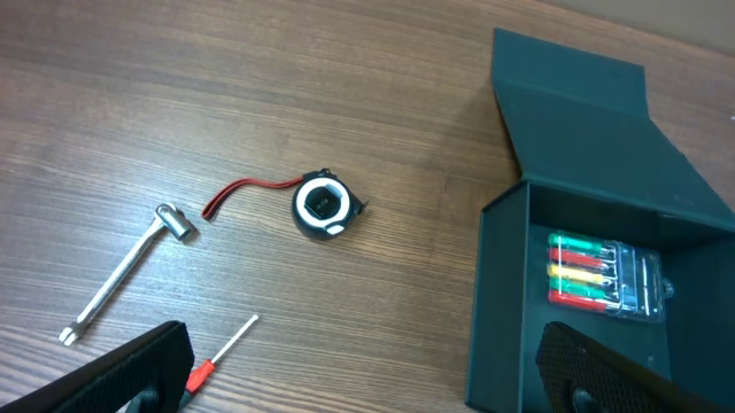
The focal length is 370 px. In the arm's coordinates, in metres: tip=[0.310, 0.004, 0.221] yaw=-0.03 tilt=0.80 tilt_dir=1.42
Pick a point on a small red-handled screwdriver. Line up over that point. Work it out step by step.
Small red-handled screwdriver: at (200, 374)
Going straight down, the gripper lands at: (330, 338)
Error right in the image ≈ -0.100 m
Error up in the image ≈ -0.028 m
Image right, in the arm's axes = (cos(yaw), sin(yaw)) = (cos(-0.03), sin(-0.03)) = (1.000, -0.030)
Image up, in the arm's axes = (-sin(yaw), cos(yaw)) = (0.030, 1.000)
Move = error right · image right + error up · image up = -0.100 · (1.000, -0.030) + (-0.028) · (0.030, 1.000) = (-0.101, -0.025) m
Target = tip + move = (0.310, 0.004) + (-0.101, -0.025) = (0.209, -0.021) m
Distance to move = √((-0.101)² + (-0.025)²) = 0.104 m
Lined up before moving (within 0.02 m)? 0.104 ≥ 0.02, so no
